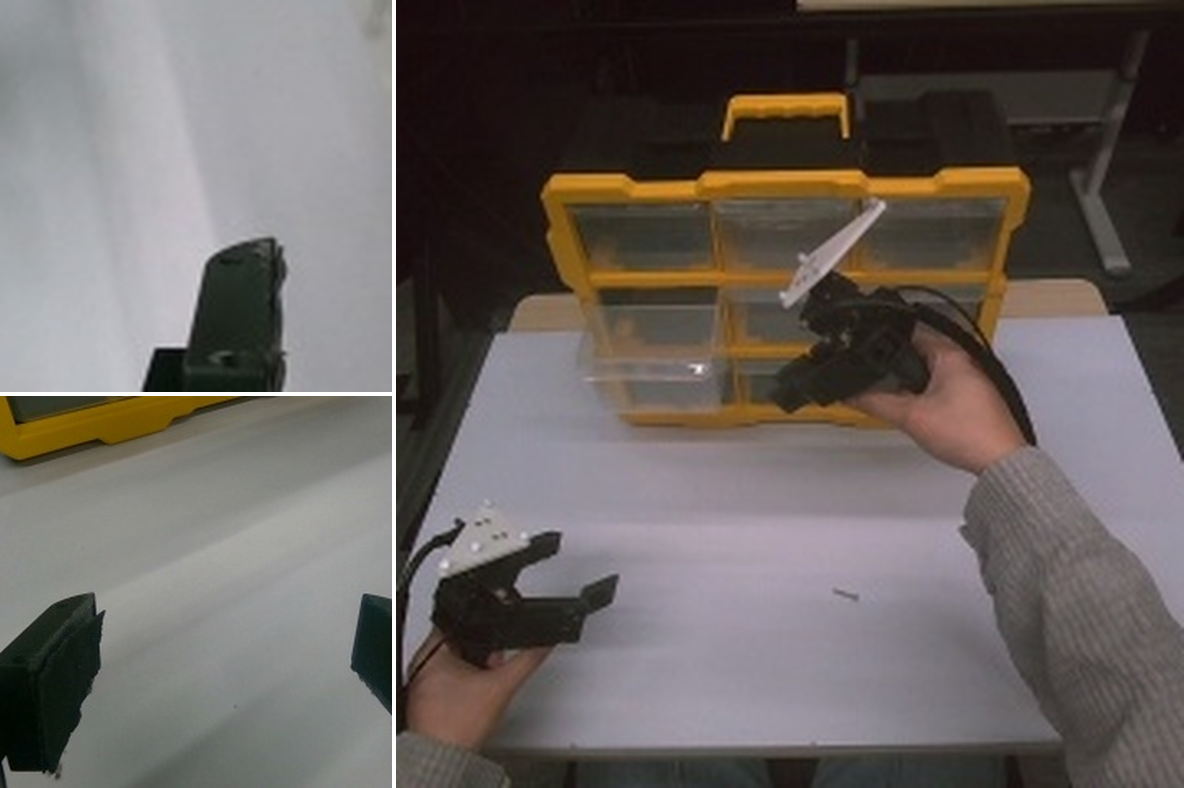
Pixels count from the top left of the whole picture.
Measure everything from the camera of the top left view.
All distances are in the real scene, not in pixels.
The Euclidean distance from point (x=152, y=144) to point (x=243, y=360) measures 278mm.
The distance from the camera to point (x=280, y=148) is 341mm.
The 3D distance between point (x=49, y=217) and point (x=19, y=210) comes to 14mm.
In camera coordinates, point (x=188, y=34) has a depth of 376mm.
